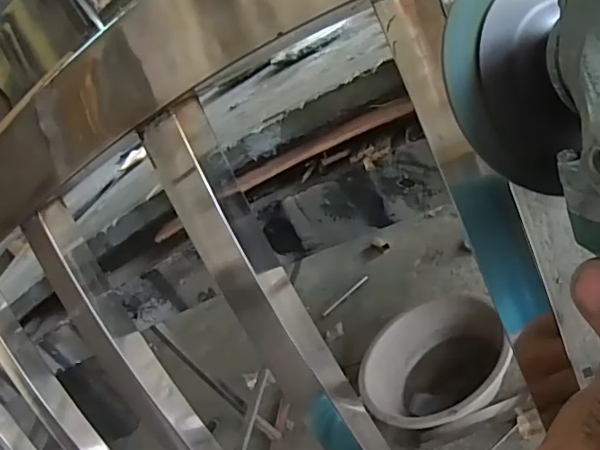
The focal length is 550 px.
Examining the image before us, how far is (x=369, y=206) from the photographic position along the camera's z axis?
0.282 m

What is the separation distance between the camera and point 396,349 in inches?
45.92

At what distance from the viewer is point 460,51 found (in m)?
0.168

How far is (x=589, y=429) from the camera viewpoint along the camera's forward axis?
0.172 metres

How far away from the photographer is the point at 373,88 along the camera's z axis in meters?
0.260

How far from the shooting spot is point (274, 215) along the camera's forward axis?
0.982 ft
